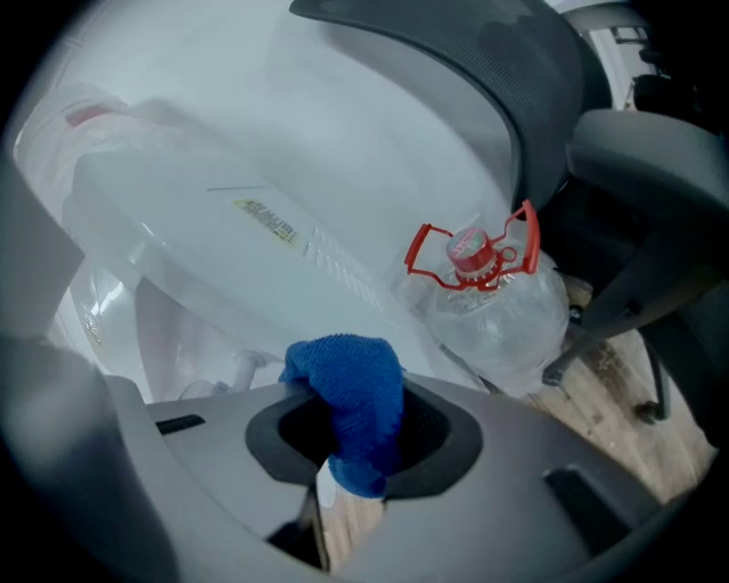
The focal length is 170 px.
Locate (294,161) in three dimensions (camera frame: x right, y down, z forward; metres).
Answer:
(-0.121, -0.218, 0.245)

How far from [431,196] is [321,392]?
0.375 m

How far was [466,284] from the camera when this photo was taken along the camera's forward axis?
223mm

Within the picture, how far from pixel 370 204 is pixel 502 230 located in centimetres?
36.4

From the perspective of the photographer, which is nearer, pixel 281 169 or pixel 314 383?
pixel 314 383

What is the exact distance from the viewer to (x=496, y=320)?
197 mm

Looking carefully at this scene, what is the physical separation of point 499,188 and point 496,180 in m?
0.023

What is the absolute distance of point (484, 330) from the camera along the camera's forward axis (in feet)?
0.703

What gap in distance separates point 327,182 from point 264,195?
0.125 metres

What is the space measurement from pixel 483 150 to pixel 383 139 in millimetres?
237

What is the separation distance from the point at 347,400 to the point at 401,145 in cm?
37.6

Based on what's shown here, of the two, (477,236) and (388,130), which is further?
(388,130)

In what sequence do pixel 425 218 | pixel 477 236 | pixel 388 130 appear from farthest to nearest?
pixel 425 218, pixel 388 130, pixel 477 236

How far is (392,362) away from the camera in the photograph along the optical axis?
0.261 ft

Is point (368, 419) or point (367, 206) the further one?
point (367, 206)

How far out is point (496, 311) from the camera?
193 mm

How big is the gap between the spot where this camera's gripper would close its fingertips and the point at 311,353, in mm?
40

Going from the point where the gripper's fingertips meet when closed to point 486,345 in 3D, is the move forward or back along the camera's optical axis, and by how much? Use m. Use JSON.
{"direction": "forward", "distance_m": 0.115}

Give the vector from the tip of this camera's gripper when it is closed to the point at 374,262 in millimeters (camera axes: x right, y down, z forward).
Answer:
(27, -107, 262)

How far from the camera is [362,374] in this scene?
7.1 cm

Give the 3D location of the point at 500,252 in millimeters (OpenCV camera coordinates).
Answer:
(193, -50, 205)

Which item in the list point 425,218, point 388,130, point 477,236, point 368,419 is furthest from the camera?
point 425,218

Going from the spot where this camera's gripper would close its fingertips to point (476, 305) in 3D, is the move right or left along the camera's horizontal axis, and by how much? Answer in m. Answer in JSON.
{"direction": "right", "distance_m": 0.161}

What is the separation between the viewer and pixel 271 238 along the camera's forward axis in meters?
0.134

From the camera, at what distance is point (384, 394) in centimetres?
6.9

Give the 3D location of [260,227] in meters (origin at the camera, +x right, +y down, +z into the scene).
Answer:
(-0.090, -0.052, 0.130)

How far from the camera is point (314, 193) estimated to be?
0.280 metres
